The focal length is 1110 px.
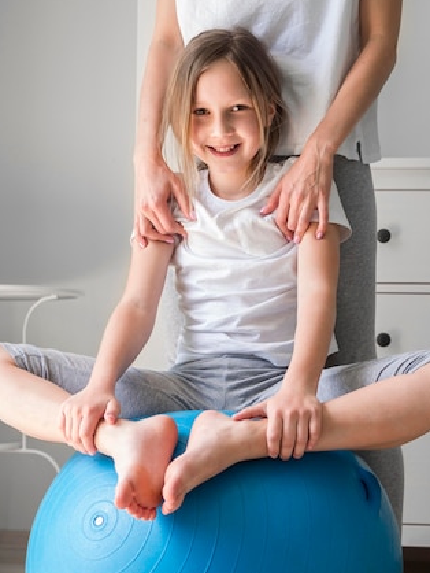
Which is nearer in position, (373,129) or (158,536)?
(158,536)

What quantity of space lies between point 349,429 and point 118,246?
1.75 metres

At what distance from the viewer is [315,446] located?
1.46 meters

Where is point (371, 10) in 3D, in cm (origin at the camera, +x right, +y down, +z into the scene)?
(26, -45, 183)

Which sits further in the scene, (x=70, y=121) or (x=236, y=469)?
(x=70, y=121)

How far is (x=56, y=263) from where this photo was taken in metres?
3.17

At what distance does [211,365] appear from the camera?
1.74 metres

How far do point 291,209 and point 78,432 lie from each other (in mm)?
480

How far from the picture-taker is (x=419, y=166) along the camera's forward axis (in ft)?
8.16

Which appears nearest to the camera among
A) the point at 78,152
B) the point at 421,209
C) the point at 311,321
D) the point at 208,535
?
the point at 208,535

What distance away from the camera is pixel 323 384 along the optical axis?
1.67 metres

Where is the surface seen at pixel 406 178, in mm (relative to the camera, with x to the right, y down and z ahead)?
(432, -243, 2509)

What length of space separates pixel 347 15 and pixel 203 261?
461 mm

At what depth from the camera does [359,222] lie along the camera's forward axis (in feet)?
6.01

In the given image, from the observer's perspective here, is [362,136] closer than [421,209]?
Yes

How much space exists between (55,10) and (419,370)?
6.75 ft

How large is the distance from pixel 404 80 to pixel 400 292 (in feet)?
2.69

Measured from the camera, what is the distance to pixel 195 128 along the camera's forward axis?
179 cm

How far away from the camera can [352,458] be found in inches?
60.4

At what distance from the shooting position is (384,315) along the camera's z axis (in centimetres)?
251

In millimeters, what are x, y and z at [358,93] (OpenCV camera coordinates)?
(226, -304, 1758)

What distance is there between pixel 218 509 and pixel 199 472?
0.18 ft

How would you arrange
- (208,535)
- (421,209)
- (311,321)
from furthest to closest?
1. (421,209)
2. (311,321)
3. (208,535)
